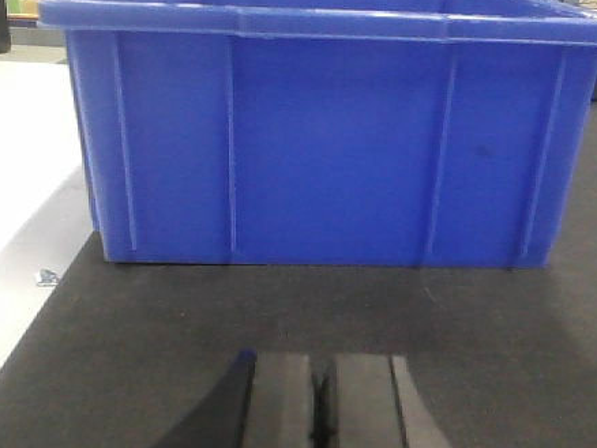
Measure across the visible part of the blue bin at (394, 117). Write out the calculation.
True size: about 31.6 cm
Endpoints: (78, 112), (583, 120)
Apparent size = sqrt((583 - 78)^2 + (120 - 112)^2) = 505 px
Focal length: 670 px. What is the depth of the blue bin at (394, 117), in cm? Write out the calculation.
Depth = focal length * true size / apparent size = 670 * 31.6 / 505 = 41.9 cm
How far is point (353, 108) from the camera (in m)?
0.415
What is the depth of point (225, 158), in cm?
42.5
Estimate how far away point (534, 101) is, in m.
0.419
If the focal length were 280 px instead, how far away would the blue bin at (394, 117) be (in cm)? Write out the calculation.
Depth = focal length * true size / apparent size = 280 * 31.6 / 505 = 17.5 cm
